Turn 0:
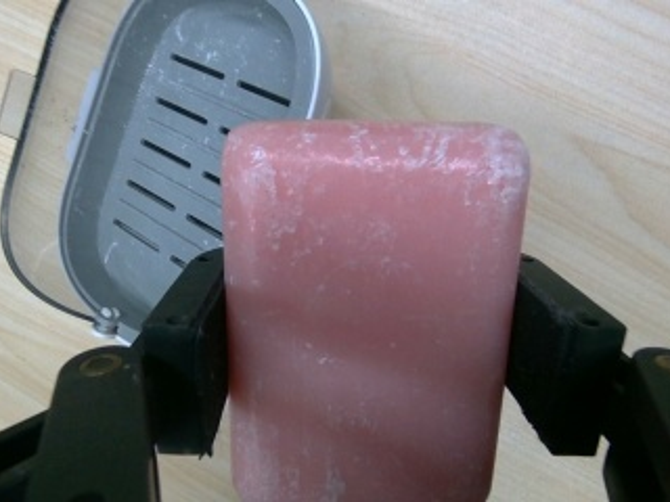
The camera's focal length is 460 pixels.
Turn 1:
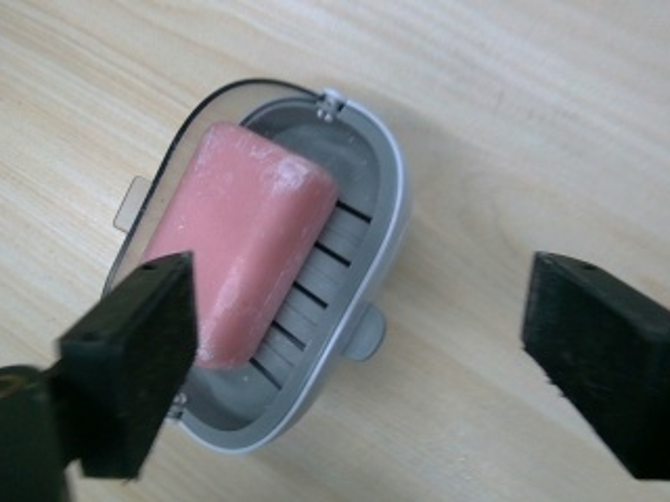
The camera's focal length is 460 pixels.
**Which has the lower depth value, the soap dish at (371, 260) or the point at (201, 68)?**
soap dish at (371, 260)

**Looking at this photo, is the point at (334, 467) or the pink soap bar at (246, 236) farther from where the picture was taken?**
point at (334, 467)

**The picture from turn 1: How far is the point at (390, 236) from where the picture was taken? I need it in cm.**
15.6

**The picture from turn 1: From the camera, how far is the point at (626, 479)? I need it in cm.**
19.1

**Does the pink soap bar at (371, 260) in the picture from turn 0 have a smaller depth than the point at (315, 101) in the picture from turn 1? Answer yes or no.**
yes

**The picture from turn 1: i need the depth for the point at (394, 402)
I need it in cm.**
20.1

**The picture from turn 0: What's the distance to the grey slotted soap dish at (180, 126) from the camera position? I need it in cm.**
15.9

